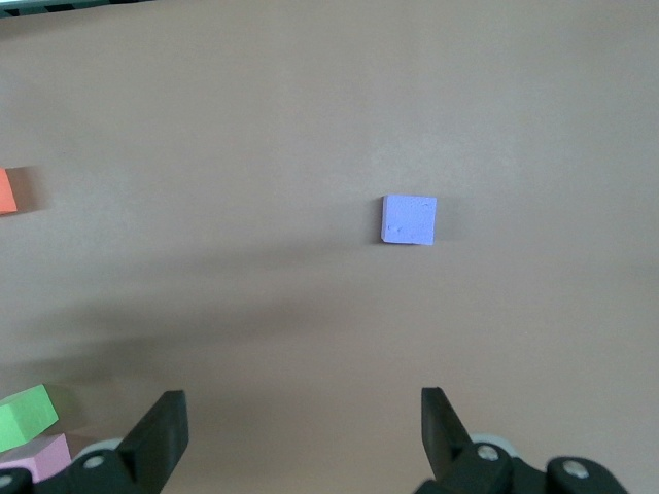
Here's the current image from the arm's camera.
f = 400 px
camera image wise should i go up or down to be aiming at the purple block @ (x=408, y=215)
Up
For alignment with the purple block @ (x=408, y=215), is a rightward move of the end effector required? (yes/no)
Yes
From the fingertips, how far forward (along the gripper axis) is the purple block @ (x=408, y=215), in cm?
~33.2cm
